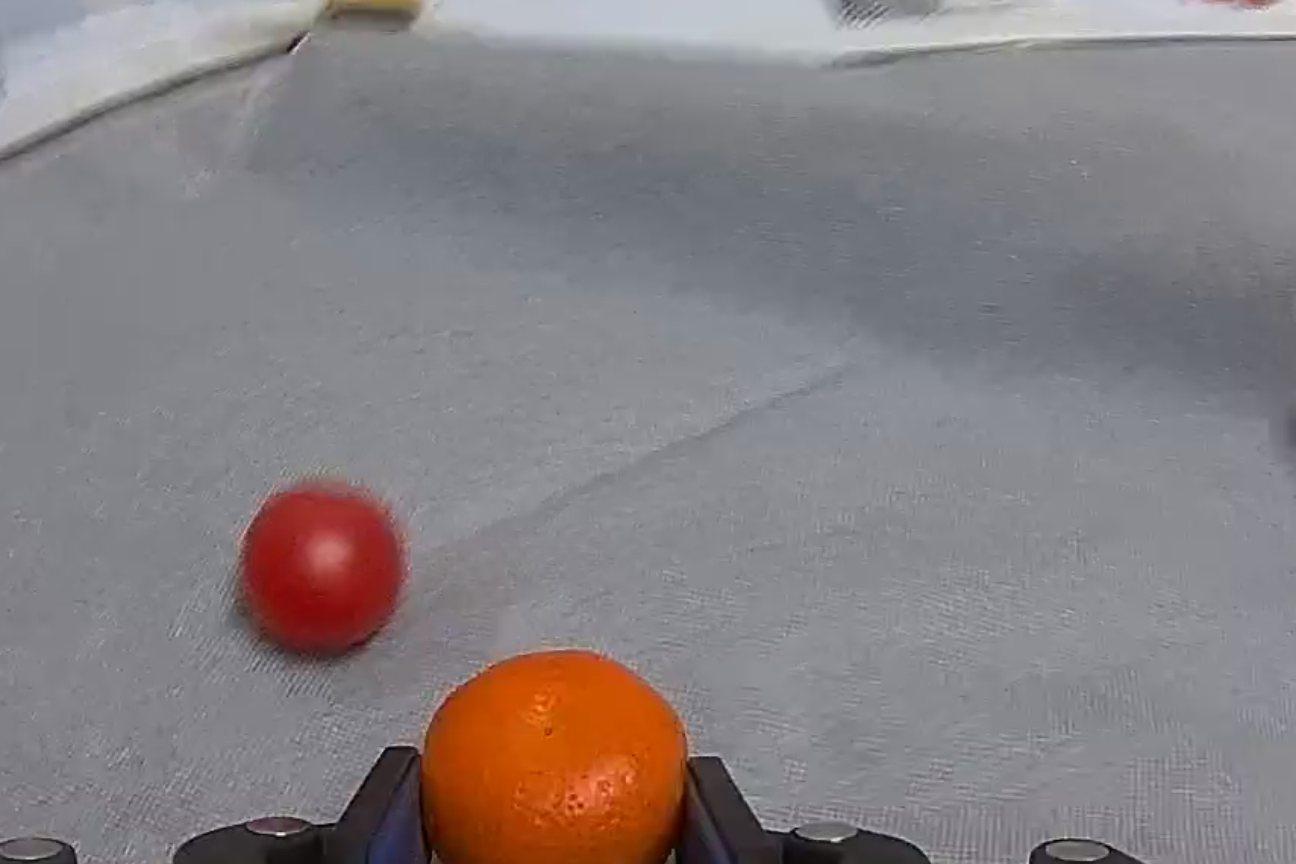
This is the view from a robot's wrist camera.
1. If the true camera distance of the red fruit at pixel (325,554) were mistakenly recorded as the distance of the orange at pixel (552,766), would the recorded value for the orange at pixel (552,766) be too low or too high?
too high
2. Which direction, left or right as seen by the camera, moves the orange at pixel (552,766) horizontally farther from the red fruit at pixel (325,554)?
right
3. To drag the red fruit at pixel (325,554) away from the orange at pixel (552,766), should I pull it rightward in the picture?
no
